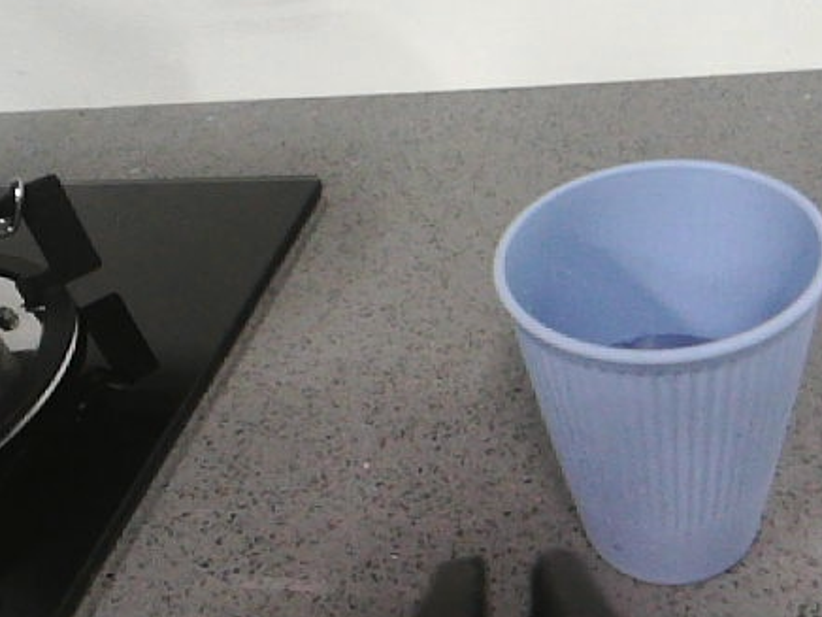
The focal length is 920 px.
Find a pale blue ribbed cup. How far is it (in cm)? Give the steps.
Location: (675, 250)
Endpoints: (587, 532), (692, 160)
Size in the image = √((692 − 587)² + (532 − 160)²) = 387 px
True size ≈ 11.2 cm
Distance = focal length × true size / size in the image = 920 × 11.2 / 387 = 26.6 cm
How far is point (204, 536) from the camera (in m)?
0.324
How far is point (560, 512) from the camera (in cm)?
31.0
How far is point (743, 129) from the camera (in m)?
0.469
